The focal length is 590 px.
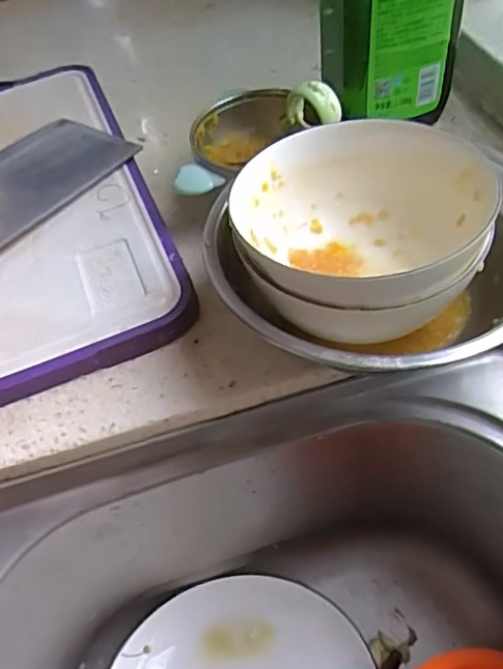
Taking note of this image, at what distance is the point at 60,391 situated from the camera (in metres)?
0.365

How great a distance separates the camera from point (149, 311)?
0.379m

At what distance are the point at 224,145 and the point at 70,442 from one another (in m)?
0.259

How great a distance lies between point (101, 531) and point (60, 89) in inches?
17.09

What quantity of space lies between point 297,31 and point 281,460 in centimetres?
53.6

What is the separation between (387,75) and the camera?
1.440ft

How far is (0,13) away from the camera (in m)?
0.796

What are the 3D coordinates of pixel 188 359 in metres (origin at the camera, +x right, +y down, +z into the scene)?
(-0.039, 0.016, 0.370)

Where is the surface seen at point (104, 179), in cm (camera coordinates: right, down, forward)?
(-11.5, -12.1, 47.0)

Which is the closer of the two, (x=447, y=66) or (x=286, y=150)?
(x=286, y=150)

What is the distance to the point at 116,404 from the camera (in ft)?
1.163

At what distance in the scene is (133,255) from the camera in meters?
0.415

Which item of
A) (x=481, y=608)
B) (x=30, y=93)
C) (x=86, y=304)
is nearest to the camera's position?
(x=86, y=304)

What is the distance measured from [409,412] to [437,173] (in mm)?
144

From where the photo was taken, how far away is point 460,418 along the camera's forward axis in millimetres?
354

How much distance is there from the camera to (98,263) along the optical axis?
415mm

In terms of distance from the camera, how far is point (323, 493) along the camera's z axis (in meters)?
0.416

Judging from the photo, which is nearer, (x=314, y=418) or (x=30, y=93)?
(x=314, y=418)

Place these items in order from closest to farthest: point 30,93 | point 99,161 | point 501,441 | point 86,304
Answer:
point 501,441
point 86,304
point 99,161
point 30,93

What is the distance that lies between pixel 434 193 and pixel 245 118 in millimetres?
181

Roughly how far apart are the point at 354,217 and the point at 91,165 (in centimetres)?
22.4

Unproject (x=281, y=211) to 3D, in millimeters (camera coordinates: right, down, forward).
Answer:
(19, -76, 370)

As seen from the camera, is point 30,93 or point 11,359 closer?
point 11,359
